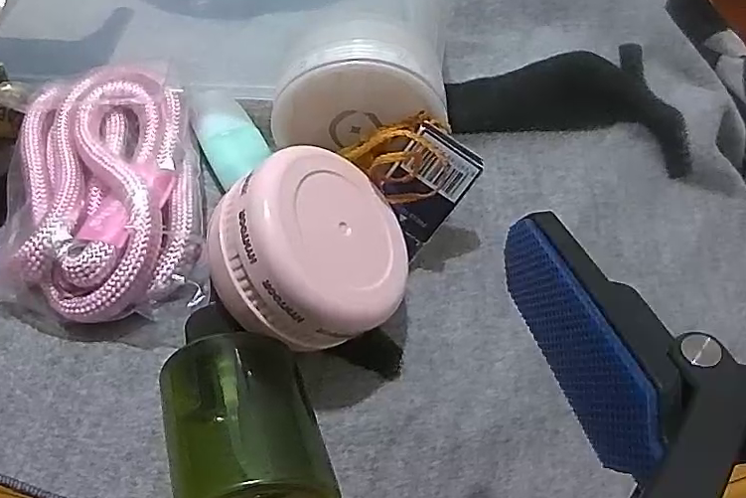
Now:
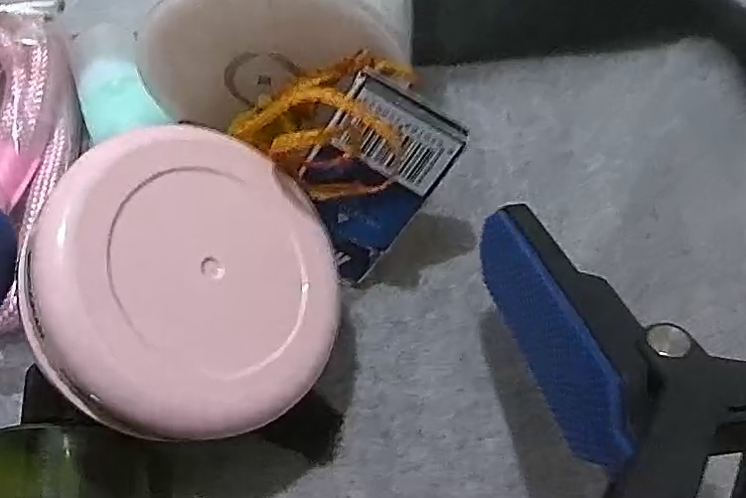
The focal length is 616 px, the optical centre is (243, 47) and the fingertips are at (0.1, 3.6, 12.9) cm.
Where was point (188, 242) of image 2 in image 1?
[331, 214]
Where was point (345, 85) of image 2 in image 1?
[413, 130]
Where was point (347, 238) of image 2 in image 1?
[405, 230]
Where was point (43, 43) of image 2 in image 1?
[173, 98]
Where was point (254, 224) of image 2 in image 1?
[362, 209]
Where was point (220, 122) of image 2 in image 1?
[334, 150]
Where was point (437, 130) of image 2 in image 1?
[465, 160]
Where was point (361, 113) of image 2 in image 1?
[423, 147]
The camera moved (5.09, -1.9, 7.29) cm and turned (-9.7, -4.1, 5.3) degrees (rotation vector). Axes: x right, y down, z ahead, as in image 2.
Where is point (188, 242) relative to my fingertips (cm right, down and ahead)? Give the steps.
Match in image 1: (331, 214)
Lens distortion: small
With the camera's turn undone = (331, 214) rotated by (9.7, 4.1, -5.3) degrees = (383, 97)
Shift in x = 383 - 188 = 195 px
Pixels from centre = 383 - 243 = 140 px
Depth = (focal length * move right - pixels from centre * move ahead) / shift = (616 * 5.09 - 140 * 7.29) / 195 = (3135.44 - 1020.6) / 195 = 2114.84 / 195 = 10.8 cm
Right of the camera ~ -1.0 cm
Down from the camera ~ 3.6 cm
Offset = (right, down, depth) - fingertips = (-1.0, 3.6, 10.8) - (0.1, 3.6, 12.9) = (-1.1, 0.0, -2.1) cm
Between the fingers? yes
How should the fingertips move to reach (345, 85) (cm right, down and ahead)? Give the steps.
Match in image 1: (413, 130)
Lens distortion: small
With the camera's turn undone = (413, 130) rotated by (9.7, 4.1, -5.3) degrees = (463, 8)
Shift in x = 463 - 345 = 118 px
Pixels from centre = 463 - 243 = 220 px
Depth = (focal length * move right - pixels from centre * move ahead) / shift = (616 * 5.09 - 220 * 7.29) / 118 = (3135.44 - 1603.8) / 118 = 1531.64 / 118 = 13.0 cm
Right of the camera = (x - centre x) * depth / focal length = (345 - 243) * 13.0 / 616 = 2.2 cm
Down from the camera = (y - centre y) * depth / focal length = (85 - 47) * 13.0 / 616 = 0.8 cm
Offset = (right, down, depth) - fingertips = (2.2, 0.8, 13.0) - (0.1, 3.6, 12.9) = (2.1, -2.8, 0.1) cm
Between the fingers? no
